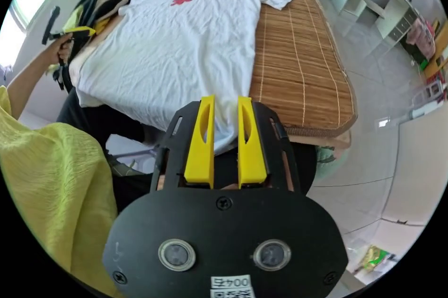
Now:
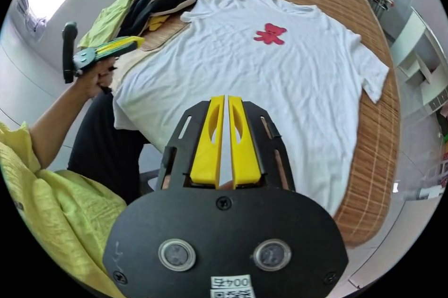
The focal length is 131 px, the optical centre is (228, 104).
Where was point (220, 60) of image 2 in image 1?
[145, 26]
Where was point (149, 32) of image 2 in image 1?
[96, 36]
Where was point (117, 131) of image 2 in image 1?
[84, 110]
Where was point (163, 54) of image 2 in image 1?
[107, 41]
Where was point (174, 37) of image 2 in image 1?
[114, 29]
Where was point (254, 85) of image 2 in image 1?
[167, 29]
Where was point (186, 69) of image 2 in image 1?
[123, 41]
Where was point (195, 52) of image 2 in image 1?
[128, 30]
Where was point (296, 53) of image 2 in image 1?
[201, 1]
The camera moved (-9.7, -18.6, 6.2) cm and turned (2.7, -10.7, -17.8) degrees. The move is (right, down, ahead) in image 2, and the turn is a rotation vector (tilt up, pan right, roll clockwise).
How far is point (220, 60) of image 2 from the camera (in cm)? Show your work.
In image 1: (145, 26)
Lens distortion: too large to triangulate
Depth by eye ≈ 32.6 cm
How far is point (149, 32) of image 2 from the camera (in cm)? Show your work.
In image 1: (96, 36)
Lens distortion: too large to triangulate
Depth by eye ≈ 47.4 cm
